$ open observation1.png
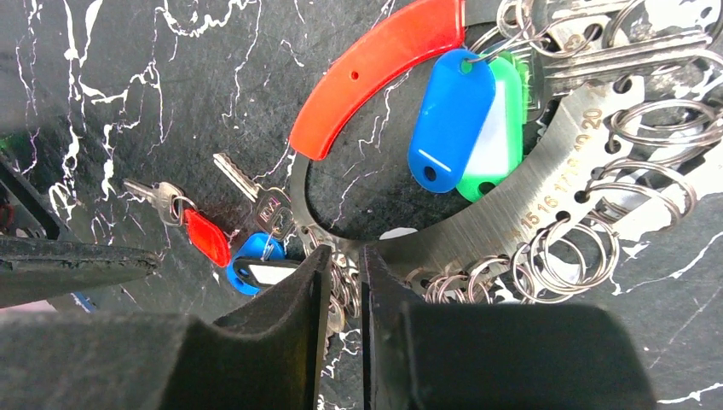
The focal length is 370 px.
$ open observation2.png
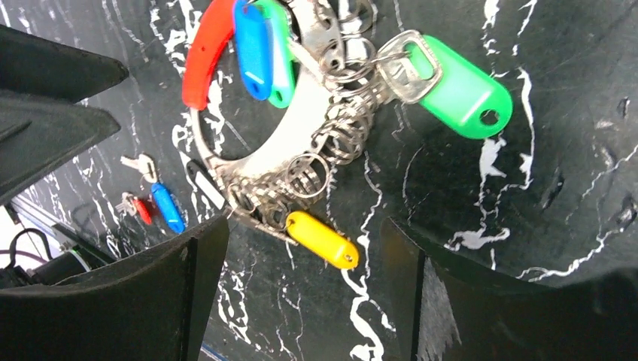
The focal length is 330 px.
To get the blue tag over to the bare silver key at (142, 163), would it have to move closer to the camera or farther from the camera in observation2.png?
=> Farther
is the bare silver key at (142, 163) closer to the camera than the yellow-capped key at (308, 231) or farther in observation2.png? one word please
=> Farther
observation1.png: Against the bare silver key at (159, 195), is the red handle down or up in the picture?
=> Up
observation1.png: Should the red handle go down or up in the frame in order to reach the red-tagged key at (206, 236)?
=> Down
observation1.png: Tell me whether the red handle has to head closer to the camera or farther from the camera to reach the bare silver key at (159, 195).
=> Farther
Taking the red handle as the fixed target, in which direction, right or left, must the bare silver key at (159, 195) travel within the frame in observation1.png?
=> Right
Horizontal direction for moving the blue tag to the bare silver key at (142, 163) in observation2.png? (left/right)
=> Left
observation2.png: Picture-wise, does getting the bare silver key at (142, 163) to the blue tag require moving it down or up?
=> Up
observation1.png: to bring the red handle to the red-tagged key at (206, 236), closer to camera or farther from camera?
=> Farther
